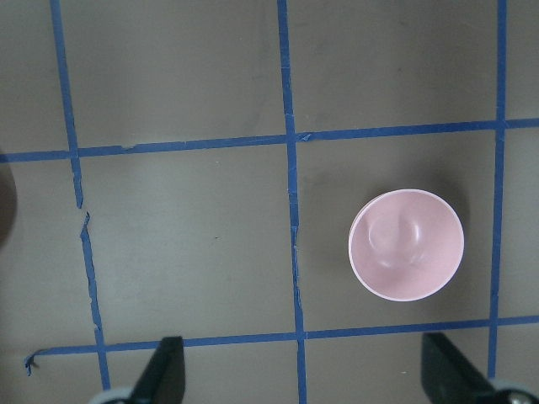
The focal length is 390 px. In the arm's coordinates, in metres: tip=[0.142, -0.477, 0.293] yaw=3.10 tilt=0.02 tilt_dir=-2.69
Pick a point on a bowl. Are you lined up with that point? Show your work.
Bowl: at (407, 235)
Spot straight below the gripper: (280, 229)
Offset right in the picture: about 0.146 m
Offset up in the picture: about -0.010 m
Picture right, in the arm's axes = (cos(yaw), sin(yaw)) = (cos(3.10), sin(3.10)) = (-0.999, 0.042)
Picture up, in the arm's axes = (-sin(yaw), cos(yaw)) = (-0.042, -0.999)
Move = offset right * picture right + offset up * picture up = 0.146 * (-0.999, 0.042) + (-0.010) * (-0.042, -0.999) = (-0.145, 0.016) m
New position = tip + move = (0.142, -0.477) + (-0.145, 0.016) = (-0.003, -0.461) m
Distance to move = sqrt((-0.145)^2 + 0.016^2) = 0.146 m
Lined up (within 0.02 m)? 0.146 >= 0.02, so no
